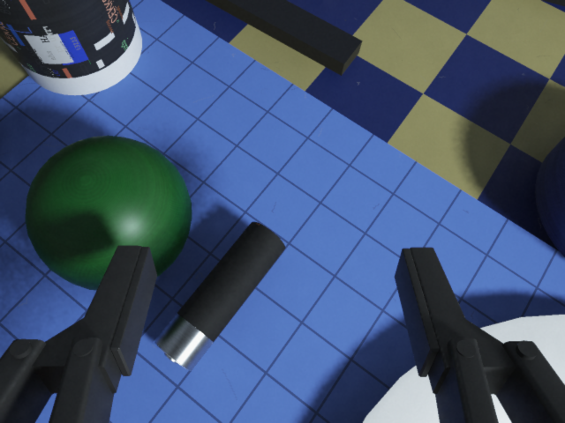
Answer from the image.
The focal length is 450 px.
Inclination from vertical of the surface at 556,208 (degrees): 4
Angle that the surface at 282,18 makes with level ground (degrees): 0
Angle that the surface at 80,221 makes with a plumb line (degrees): 67
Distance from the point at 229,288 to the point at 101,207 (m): 0.065
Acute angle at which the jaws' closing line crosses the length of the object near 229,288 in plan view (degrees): 54
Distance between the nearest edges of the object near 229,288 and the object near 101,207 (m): 0.016
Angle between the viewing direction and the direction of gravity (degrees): 22
